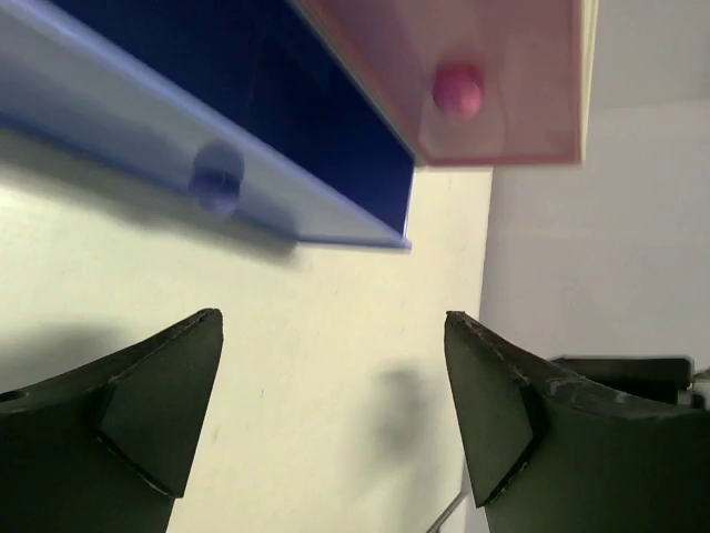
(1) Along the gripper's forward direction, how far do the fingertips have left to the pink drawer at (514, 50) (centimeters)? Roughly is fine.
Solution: 7cm.
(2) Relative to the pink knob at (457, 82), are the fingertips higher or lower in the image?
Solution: Lower.
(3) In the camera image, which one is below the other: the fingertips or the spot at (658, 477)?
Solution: The spot at (658, 477).
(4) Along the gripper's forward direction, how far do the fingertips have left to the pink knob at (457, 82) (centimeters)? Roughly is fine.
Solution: 7cm.
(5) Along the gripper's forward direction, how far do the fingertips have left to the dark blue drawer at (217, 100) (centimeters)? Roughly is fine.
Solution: 12cm.
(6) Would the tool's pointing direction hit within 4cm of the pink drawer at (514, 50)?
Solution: No.
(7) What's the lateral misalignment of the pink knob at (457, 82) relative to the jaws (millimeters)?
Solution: 45mm to the right.
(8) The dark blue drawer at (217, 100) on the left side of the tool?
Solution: Yes.
